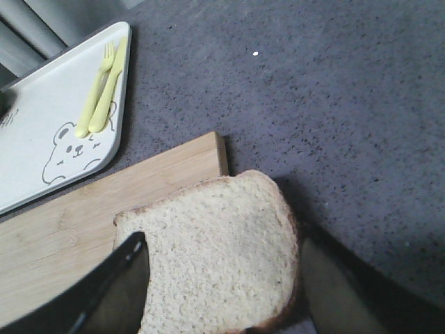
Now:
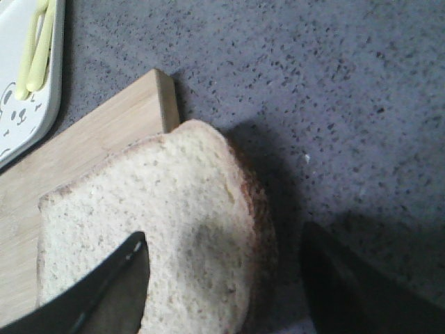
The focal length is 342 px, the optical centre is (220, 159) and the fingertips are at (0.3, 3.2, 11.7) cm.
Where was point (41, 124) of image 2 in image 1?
[105, 158]
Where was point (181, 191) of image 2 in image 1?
[242, 216]
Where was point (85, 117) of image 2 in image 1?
[151, 158]
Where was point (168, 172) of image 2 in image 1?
[232, 202]
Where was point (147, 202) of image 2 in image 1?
[214, 221]
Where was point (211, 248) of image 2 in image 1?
[264, 254]
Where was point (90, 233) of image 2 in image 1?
[163, 241]
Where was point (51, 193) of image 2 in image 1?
[126, 211]
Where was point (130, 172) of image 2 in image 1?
[200, 200]
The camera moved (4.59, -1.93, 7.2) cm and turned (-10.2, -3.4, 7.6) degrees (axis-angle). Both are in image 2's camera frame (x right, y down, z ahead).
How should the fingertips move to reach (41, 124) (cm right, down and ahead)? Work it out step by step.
Match in image 1: (105, 158)
Lens distortion: small
Without the rotation = (105, 158) rotated by (10.2, 3.4, -7.6) degrees = (123, 111)
Shift in x = 123 − 41 = 82 px
Pixels from centre = 123 − 220 = -97 px
Depth = (focal length × move right − pixels from centre × move ahead) / shift = (342 × 4.59 − (-97) × 7.2) / 82 = (1569.78 − (-698.4)) / 82 = 2268.18 / 82 = 27.7 cm
Right of the camera ≈ -14.4 cm
Down from the camera ≈ -2.7 cm
From the fingertips = (right, down, depth) − fingertips = (-14.4, -2.7, 27.7) − (0.3, 3.2, 11.7) = (-14.7, -5.9, 16.0) cm
Between the fingers? no
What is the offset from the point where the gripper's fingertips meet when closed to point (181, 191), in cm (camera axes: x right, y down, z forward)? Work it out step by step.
Match in image 1: (242, 216)
Lens distortion: small
Without the rotation = (242, 216) rotated by (10.2, 3.4, -7.6) degrees = (265, 150)
Shift in x = 265 − 181 = 84 px
Pixels from centre = 265 − 220 = 45 px
Depth = (focal length × move right − pixels from centre × move ahead) / shift = (342 × 4.59 − 45 × 7.2) / 84 = (1569.78 − 324) / 84 = 1245.78 / 84 = 14.8 cm
Right of the camera = (x − centre x) × depth / focal length = (181 − 220) × 14.8 / 342 = -1.7 cm
Down from the camera = (y − centre y) × depth / focal length = (191 − 159) × 14.8 / 342 = 1.4 cm
From the fingertips = (right, down, depth) − fingertips = (-1.7, 1.4, 14.8) − (0.3, 3.2, 11.7) = (-2.0, -1.8, 3.1) cm
Between the fingers? no
